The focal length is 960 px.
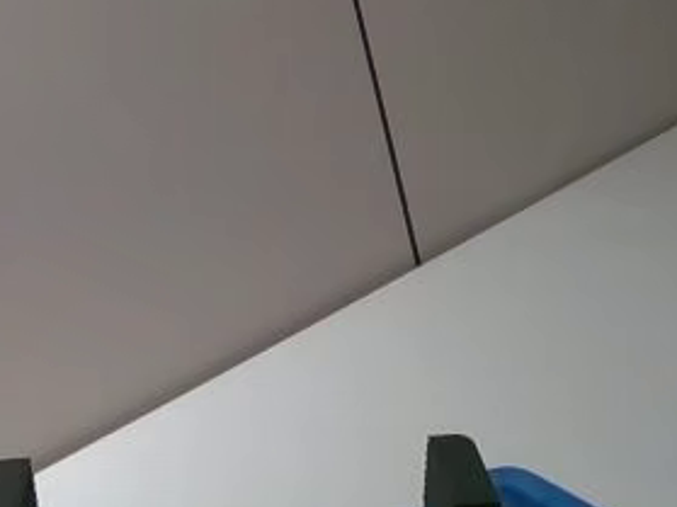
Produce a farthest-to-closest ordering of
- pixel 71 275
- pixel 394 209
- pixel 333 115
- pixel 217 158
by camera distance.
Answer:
pixel 394 209 → pixel 333 115 → pixel 217 158 → pixel 71 275

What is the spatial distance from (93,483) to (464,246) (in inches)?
11.94

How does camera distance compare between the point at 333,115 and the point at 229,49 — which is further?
the point at 333,115

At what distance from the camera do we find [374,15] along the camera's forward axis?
0.600 metres

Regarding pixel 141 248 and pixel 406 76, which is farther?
pixel 406 76

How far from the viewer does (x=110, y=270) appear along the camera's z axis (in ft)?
1.744

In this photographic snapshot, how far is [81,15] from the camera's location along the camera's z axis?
0.487 m

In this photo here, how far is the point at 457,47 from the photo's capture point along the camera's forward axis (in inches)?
25.38

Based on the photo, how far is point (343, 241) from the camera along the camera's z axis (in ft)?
2.056

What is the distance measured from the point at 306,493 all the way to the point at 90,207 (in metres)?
0.188

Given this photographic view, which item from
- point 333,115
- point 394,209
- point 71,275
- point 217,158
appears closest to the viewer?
point 71,275

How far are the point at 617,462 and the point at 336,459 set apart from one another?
0.128 meters

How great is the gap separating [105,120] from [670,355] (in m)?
0.316

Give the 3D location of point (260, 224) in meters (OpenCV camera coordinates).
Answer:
(-0.048, -0.018, 0.586)

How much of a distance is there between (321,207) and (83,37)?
0.629ft

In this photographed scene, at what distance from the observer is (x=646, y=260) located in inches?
24.12

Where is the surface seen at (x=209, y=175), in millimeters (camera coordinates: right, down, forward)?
(-76, -46, 557)

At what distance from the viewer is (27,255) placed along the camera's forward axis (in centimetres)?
50.0

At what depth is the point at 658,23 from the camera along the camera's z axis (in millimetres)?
748

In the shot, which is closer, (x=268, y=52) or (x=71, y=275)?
(x=71, y=275)

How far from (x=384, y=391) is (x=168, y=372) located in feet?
0.424

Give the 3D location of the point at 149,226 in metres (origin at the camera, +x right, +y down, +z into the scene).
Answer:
(-0.108, -0.015, 0.540)

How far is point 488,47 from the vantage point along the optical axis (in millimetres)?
660
